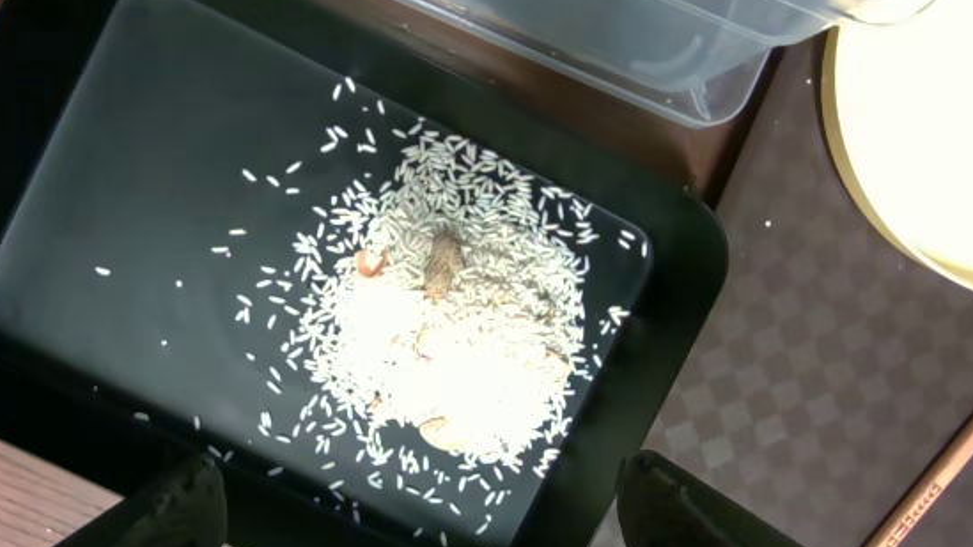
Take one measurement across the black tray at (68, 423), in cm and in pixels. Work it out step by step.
True size ~ 17.3 cm
Edges: (216, 441), (406, 51)
Apparent size = sqrt((406 - 216)**2 + (441 - 51)**2) = 434 px
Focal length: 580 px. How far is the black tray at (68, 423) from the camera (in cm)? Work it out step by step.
Depth = focal length * true size / apparent size = 580 * 17.3 / 434 = 23.1 cm
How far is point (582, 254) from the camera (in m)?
0.243
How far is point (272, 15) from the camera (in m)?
0.217
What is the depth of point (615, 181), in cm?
22.1
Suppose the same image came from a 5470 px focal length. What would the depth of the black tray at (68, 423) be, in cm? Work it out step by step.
Depth = focal length * true size / apparent size = 5470 * 17.3 / 434 = 218.0 cm
